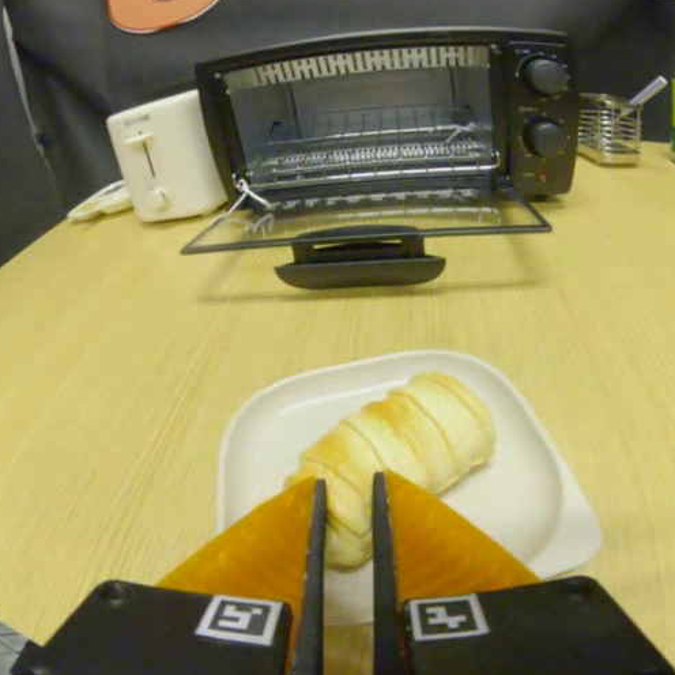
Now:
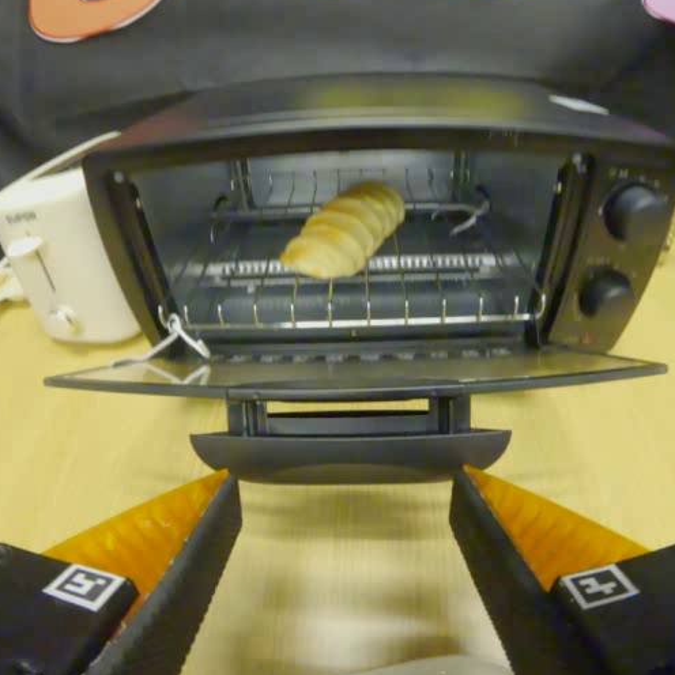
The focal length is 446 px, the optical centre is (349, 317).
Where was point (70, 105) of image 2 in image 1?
[149, 82]
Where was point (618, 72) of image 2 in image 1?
[599, 37]
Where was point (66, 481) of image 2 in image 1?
[145, 287]
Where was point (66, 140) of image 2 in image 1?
hidden
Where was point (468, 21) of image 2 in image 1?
[464, 4]
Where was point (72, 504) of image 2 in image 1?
[147, 297]
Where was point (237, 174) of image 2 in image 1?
[290, 111]
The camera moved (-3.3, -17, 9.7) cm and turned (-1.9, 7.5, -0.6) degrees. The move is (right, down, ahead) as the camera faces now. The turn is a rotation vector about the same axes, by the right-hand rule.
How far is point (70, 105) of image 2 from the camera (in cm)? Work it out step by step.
Same point in image 1: (149, 82)
Lens distortion: too large to triangulate
Depth by eye: about 51.9 cm
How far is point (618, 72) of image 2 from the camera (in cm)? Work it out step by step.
Same point in image 1: (599, 37)
Lens distortion: too large to triangulate
Depth by eye: about 50.2 cm
